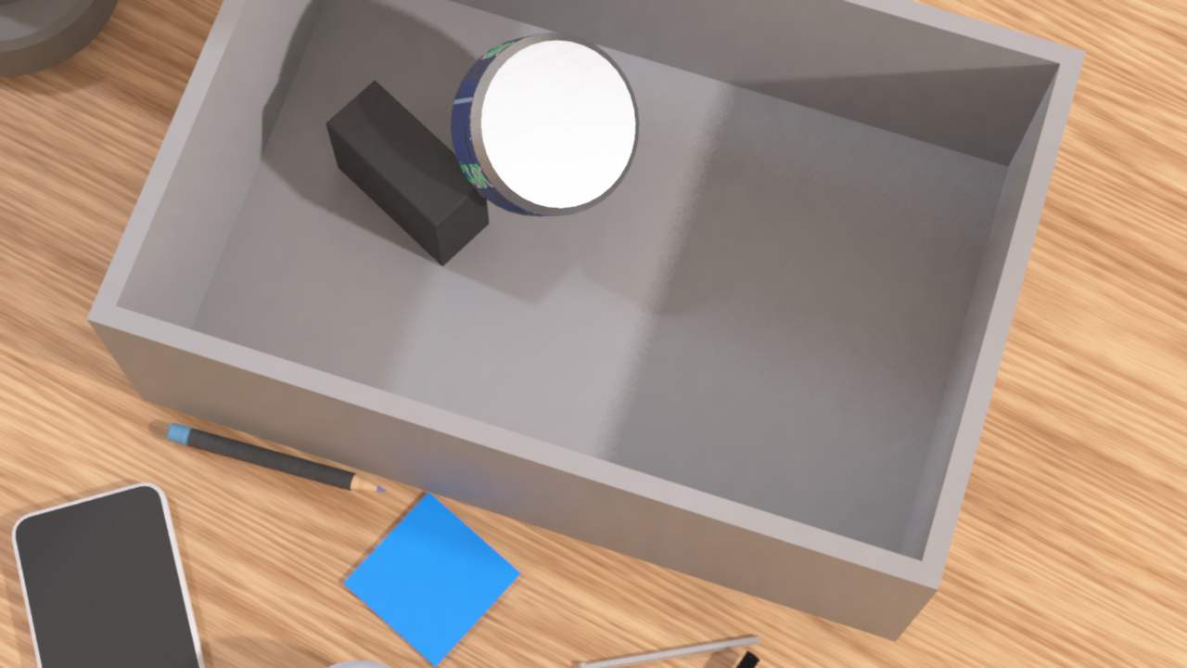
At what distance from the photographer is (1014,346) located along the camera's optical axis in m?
1.005

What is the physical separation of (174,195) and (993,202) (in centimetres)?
40.5

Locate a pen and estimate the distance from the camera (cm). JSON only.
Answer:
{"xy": [269, 458], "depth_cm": 97.5}

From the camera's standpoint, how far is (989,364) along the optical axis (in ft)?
2.874

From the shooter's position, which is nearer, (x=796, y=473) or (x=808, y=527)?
(x=808, y=527)

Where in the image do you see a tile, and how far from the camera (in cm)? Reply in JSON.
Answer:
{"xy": [432, 579], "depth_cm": 96.3}

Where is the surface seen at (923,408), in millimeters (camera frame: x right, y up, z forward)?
(160, -36, 992)

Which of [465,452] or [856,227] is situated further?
[856,227]

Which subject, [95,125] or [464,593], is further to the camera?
[95,125]

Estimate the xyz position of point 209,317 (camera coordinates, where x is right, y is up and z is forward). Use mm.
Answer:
(-189, 8, 1004)

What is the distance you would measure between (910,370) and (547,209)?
0.652 feet

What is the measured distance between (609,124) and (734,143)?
0.338 feet

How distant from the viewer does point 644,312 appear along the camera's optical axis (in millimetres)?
1006

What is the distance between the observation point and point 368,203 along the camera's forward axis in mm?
1024

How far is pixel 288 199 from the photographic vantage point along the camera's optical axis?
40.33 inches

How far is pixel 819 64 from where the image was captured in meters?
0.996

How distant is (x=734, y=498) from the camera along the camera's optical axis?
97.6 cm

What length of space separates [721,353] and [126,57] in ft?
1.127

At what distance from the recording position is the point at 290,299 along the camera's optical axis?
1007 millimetres
